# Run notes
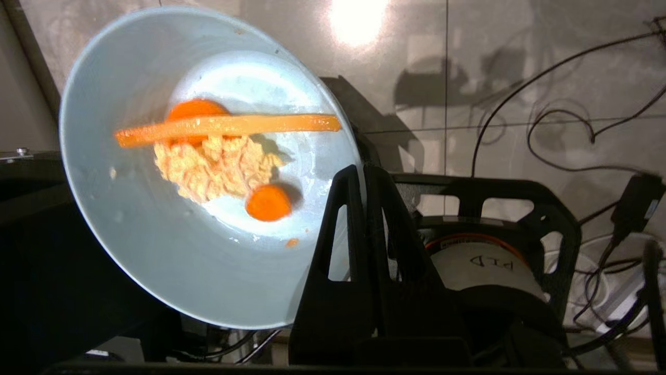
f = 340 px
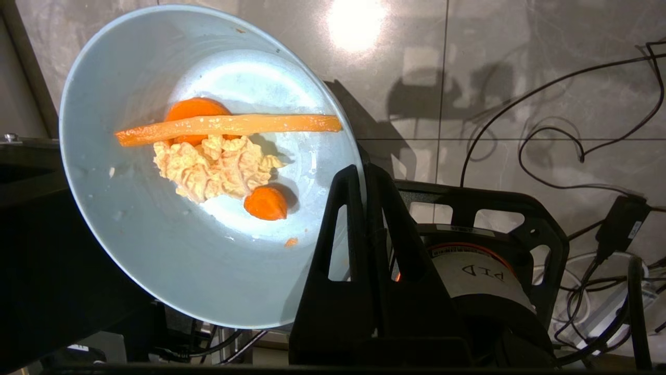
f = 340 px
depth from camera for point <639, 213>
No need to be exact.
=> 699 mm
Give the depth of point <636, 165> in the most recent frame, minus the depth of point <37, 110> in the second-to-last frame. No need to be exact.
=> -247 mm
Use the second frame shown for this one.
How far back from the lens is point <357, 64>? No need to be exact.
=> 718 mm
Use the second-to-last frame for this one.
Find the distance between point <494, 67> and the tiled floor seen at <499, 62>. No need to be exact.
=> 13 mm
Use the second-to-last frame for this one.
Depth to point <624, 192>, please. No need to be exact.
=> 719 mm
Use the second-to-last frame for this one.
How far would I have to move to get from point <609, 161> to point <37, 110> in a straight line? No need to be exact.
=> 1445 mm
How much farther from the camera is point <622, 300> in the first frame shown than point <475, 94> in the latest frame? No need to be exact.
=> 117 mm
